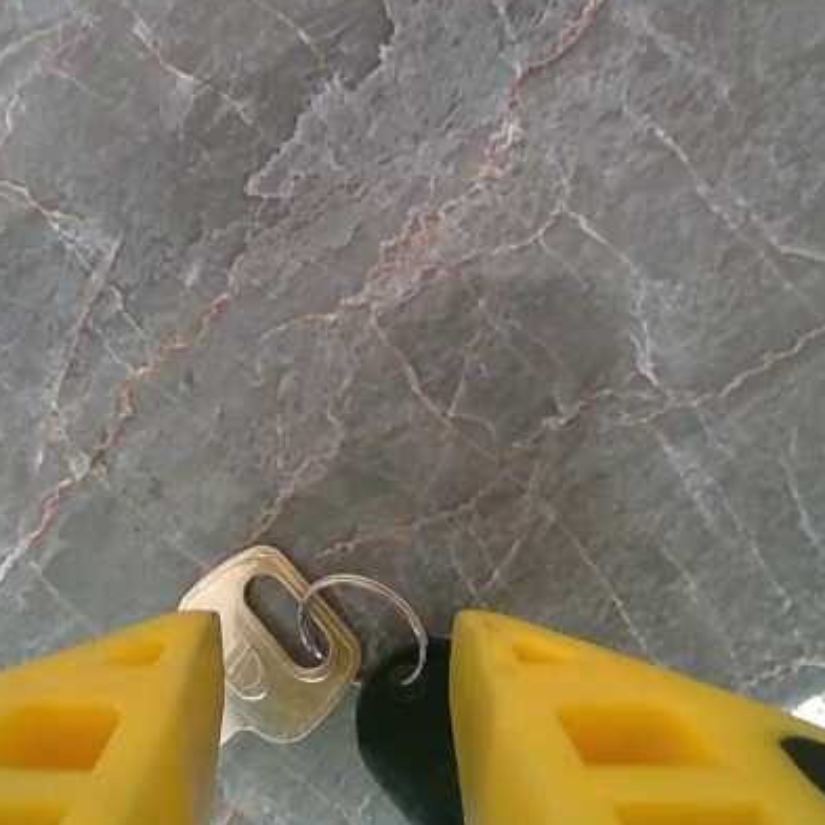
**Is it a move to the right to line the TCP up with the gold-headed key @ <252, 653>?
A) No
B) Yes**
A

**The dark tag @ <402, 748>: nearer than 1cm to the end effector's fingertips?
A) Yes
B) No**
B

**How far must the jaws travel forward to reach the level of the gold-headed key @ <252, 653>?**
1.4cm

